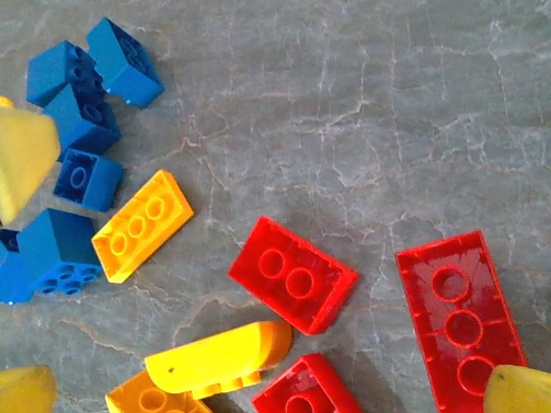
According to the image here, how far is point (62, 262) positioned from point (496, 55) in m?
0.241

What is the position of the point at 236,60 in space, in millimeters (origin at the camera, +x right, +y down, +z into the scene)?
(-23, -84, 251)

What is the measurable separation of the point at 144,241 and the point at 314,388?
0.127 meters

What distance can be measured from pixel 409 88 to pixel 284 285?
107mm

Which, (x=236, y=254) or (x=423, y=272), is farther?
(x=236, y=254)

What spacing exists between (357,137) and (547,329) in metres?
0.111

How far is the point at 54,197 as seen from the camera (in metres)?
0.302

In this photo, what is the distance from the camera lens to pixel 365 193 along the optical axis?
0.649 ft

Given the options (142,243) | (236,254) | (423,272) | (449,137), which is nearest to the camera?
(423,272)

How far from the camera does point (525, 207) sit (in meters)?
0.167

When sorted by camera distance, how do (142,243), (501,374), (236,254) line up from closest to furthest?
(501,374) < (236,254) < (142,243)

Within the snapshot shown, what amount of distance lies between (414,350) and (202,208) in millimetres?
131

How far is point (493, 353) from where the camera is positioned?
0.475 ft

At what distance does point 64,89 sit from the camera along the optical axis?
269 mm

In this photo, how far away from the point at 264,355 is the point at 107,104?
0.207 meters

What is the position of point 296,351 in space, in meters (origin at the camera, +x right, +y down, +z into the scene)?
(0.010, 0.067, 0.196)

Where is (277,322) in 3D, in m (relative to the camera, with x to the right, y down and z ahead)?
(0.001, 0.052, 0.188)

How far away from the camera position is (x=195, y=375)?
0.592 feet

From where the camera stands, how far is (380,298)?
184 mm

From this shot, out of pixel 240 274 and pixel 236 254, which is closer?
pixel 240 274

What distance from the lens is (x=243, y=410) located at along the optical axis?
0.658ft

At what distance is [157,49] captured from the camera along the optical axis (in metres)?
0.285

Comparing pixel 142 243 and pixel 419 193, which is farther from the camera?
pixel 142 243
